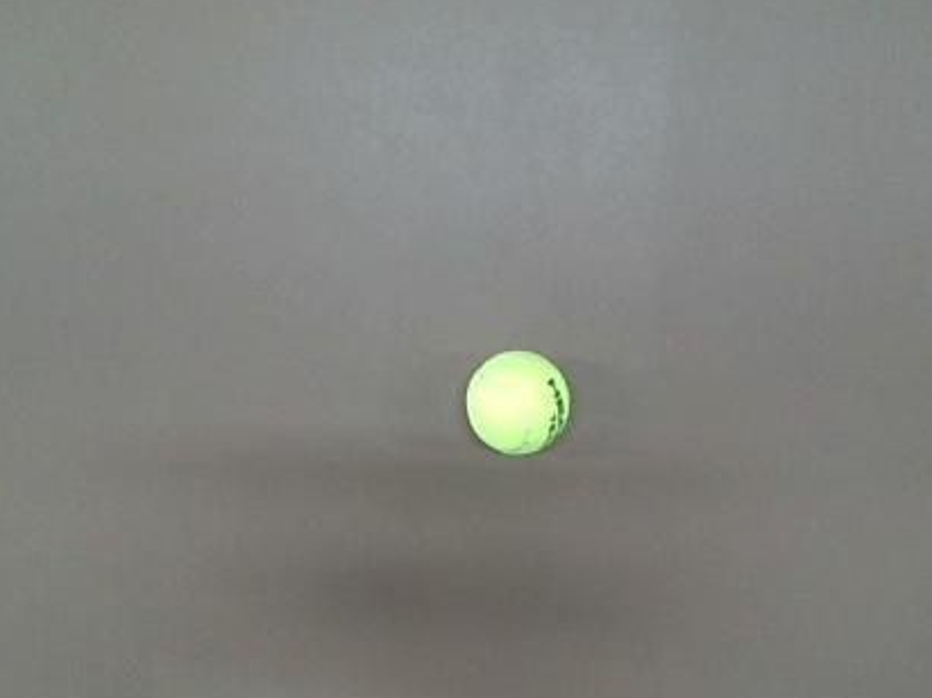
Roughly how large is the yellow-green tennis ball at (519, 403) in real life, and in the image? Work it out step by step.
Actual size ≈ 6.4 cm
Endpoints: (481, 365), (554, 438)
Size in pixels = √((554 - 481)² + (438 - 365)²) = 103 px
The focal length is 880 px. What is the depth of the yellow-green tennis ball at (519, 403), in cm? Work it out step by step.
Distance = focal length · actual size / size in pixels = 880 · 6.4 / 103 = 54.7 cm
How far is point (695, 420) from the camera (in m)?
0.593
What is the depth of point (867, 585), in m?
0.611
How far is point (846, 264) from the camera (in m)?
0.568
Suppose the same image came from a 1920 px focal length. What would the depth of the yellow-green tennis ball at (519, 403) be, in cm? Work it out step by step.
Distance = focal length · actual size / size in pixels = 1920 · 6.4 / 103 = 119.3 cm
